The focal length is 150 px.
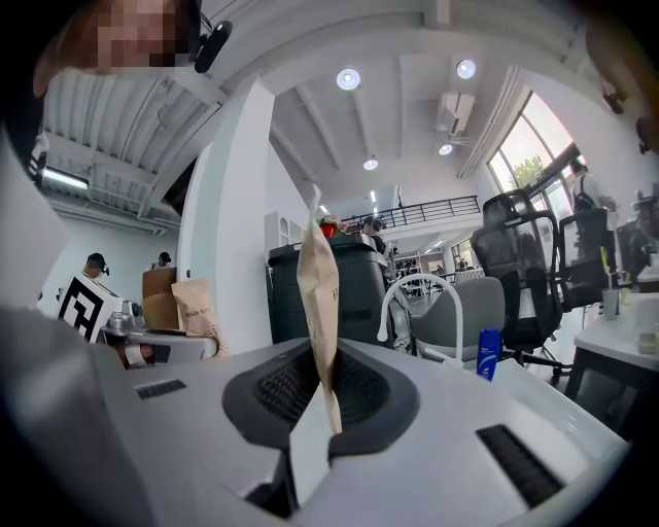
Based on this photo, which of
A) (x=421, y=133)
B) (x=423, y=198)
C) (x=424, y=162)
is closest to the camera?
(x=421, y=133)

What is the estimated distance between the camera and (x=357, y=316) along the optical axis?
591mm

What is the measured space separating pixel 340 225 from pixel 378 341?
0.51 metres

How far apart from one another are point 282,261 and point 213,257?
1.028 feet

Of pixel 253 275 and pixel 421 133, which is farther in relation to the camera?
pixel 421 133

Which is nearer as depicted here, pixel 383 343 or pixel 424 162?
pixel 383 343

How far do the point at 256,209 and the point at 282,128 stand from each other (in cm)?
520.7

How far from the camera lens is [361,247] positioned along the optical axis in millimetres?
645

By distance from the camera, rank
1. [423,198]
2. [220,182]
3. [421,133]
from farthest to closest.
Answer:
[423,198] → [421,133] → [220,182]

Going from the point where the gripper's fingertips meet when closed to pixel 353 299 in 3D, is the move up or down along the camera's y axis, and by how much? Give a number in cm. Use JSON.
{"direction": "down", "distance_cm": 9.8}

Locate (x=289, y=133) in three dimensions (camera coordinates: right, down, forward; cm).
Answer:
(-124.0, -412.7, 411.0)

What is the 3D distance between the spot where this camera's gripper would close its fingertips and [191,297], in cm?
16.5

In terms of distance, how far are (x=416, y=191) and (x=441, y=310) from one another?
6581 millimetres

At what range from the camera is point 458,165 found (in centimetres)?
428.5

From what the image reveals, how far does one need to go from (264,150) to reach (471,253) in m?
6.76

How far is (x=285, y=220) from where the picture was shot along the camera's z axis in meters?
2.17

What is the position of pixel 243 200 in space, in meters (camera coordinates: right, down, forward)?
(-0.354, -0.255, 0.580)

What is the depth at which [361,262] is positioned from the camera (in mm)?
636

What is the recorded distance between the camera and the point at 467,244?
4.67 m

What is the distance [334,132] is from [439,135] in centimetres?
358.2

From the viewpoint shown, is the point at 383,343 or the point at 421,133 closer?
the point at 383,343

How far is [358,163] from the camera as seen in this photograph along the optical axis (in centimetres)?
532.5

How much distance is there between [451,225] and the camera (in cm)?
477.9

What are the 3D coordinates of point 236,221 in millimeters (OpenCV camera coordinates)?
(-351, -150, 535)

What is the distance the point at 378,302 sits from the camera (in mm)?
606

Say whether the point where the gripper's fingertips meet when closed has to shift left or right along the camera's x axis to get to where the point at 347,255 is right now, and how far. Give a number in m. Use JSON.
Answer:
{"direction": "right", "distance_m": 0.087}

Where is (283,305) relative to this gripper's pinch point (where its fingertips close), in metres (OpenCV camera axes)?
(-0.196, 0.148, 0.572)
